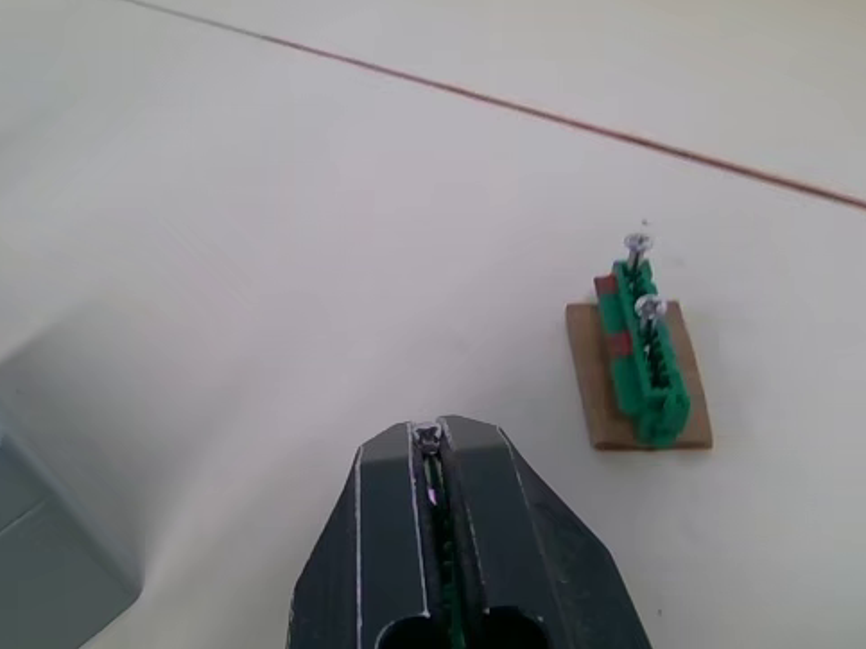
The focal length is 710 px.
### Judging by the image, how wide do you think the green terminal block is? Tell me briefly.
About 0.5 in, judging by the image.

### Checking: how far is the green terminal block from my camera right now? Tell me briefly.
Around 5.5 in.

